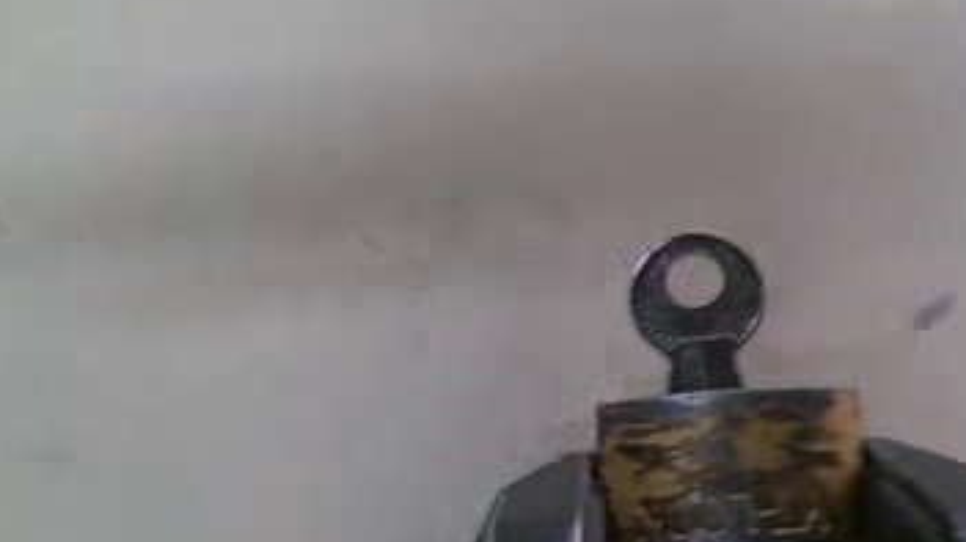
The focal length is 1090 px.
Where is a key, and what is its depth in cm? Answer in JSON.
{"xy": [692, 304], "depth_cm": 11.5}
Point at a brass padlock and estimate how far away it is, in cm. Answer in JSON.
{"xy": [733, 521], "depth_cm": 9.2}
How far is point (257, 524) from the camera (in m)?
0.107
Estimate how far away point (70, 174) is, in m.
0.113
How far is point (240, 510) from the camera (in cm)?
10.7
